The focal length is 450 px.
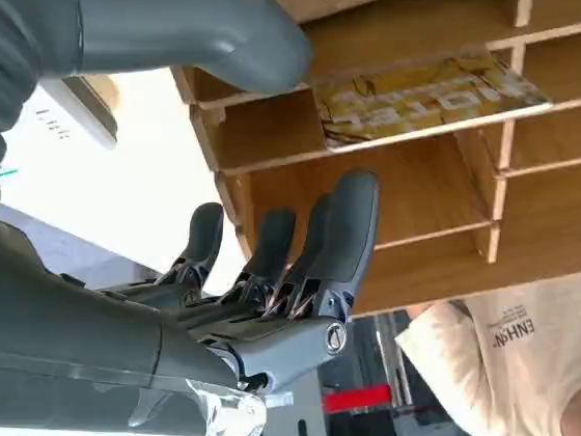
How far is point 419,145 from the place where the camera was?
0.21m

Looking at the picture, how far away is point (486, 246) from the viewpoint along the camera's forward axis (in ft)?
0.66

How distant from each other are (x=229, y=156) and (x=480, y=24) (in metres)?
0.09

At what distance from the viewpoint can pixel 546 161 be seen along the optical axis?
168mm

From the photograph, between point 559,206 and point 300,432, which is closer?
point 559,206

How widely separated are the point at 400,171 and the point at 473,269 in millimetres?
57

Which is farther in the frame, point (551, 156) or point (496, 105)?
point (551, 156)

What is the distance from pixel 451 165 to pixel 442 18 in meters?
0.08

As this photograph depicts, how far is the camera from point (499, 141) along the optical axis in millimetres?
162

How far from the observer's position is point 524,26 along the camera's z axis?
13.3 centimetres

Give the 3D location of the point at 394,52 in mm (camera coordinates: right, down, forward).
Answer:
(32, -50, 135)

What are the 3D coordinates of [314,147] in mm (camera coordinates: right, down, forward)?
(8, -24, 153)

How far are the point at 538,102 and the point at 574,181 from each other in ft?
0.44

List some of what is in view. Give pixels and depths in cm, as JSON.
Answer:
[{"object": "card", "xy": [427, 101], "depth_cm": 12.0}]

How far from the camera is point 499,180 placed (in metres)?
0.17

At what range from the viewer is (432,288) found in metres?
0.21

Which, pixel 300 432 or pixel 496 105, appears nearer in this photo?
pixel 496 105

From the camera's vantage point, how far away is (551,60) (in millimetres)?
154
